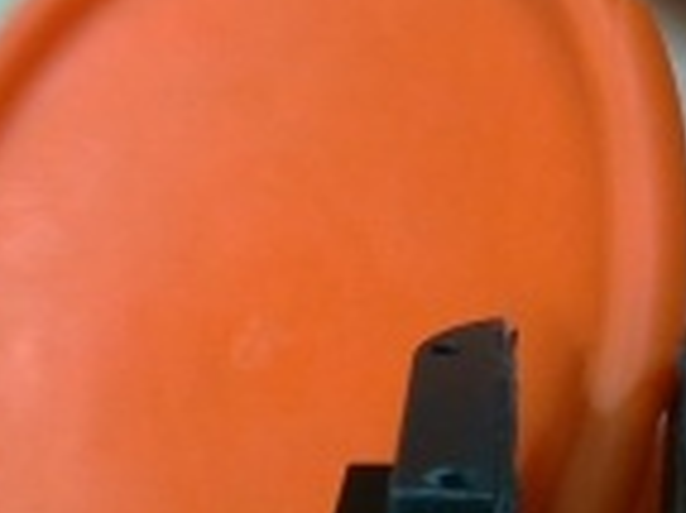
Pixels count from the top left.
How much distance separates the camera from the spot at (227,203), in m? Roughly 0.171 metres.
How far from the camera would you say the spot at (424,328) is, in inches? Roughly 5.1 inches.
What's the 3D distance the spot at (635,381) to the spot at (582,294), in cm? Roughly 2.0 centimetres in a straight line.
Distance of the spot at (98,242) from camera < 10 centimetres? No
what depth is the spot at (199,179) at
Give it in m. Roughly 0.176 metres from the viewpoint.
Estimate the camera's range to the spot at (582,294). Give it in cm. Around 10.9 centimetres.
